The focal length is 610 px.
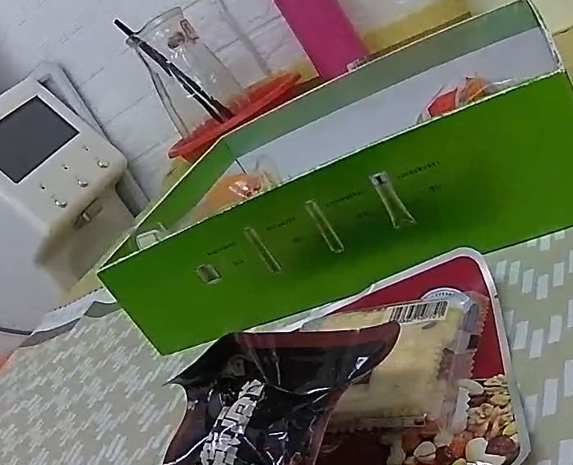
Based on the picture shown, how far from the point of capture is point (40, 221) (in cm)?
77.1

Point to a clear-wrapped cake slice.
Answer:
[396,367]

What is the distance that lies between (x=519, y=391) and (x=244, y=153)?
371 millimetres

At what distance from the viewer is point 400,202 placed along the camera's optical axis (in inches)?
10.68

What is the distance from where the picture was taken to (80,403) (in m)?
0.386

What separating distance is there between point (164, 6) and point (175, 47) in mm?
162

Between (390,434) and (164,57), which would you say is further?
(164,57)

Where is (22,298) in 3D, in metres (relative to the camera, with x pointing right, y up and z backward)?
(-0.395, -0.089, -0.857)

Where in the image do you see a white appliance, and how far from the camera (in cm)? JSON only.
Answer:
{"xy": [2, 186], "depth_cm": 76.1}

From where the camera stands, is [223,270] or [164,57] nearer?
[223,270]

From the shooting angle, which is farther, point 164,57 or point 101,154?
point 101,154

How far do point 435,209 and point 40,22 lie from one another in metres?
0.824

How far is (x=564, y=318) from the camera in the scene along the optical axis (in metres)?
0.206

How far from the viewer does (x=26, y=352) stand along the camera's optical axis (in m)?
0.589

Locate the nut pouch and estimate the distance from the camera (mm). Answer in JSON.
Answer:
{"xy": [462, 449], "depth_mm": 170}

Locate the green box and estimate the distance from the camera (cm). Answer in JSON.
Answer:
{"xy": [371, 227], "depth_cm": 28.3}

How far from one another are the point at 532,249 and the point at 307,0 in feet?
1.613

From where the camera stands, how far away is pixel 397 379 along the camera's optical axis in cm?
18.6

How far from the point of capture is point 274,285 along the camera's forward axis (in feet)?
1.044

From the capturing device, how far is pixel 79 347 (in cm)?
49.3

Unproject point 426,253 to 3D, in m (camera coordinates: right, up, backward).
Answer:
(0.065, -0.009, -0.282)
